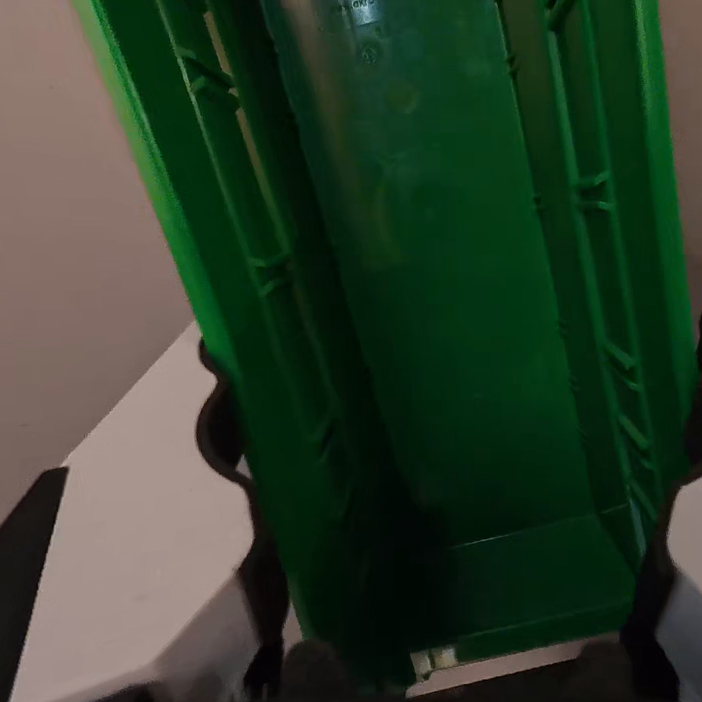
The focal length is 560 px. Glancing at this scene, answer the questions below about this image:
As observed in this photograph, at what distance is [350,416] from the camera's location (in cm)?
17.9

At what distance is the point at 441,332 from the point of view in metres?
0.197

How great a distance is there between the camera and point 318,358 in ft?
0.538

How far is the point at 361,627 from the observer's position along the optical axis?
0.524ft

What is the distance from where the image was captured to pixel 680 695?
6.4 cm

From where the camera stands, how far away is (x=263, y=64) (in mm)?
173

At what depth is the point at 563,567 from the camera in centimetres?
18.7

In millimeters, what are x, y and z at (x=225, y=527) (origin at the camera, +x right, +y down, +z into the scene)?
(-15, 24, 78)

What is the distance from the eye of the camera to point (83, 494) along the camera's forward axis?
88 mm

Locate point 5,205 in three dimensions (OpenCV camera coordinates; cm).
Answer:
(-16.3, -7.1, 31.8)

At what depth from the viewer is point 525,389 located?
196 millimetres
